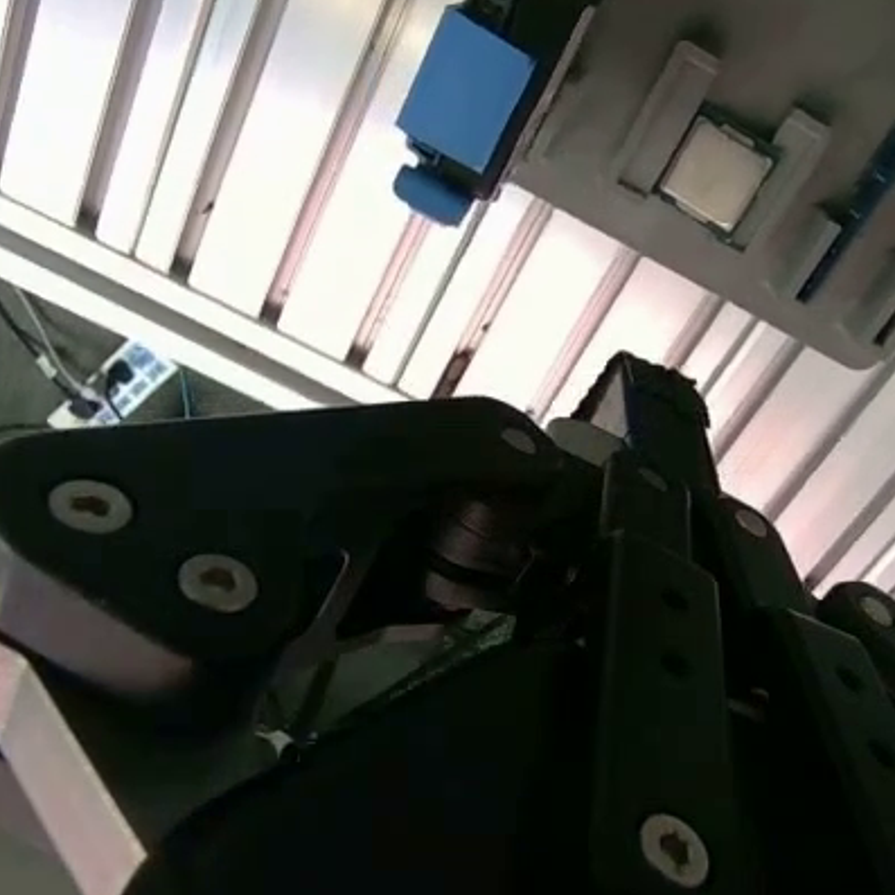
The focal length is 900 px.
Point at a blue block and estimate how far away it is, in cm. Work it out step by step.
Pixel: (470, 84)
Opposite edges: (435, 151), (494, 34)
Size in the image = sqrt((494 - 435)^2 + (151 - 34)^2) = 131 px
Real size ≈ 2.6 cm
Depth = focal length * real size / size in the image = 900 * 2.6 / 131 = 17.9 cm
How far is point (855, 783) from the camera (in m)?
0.08
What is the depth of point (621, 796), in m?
0.07
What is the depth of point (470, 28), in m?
0.18
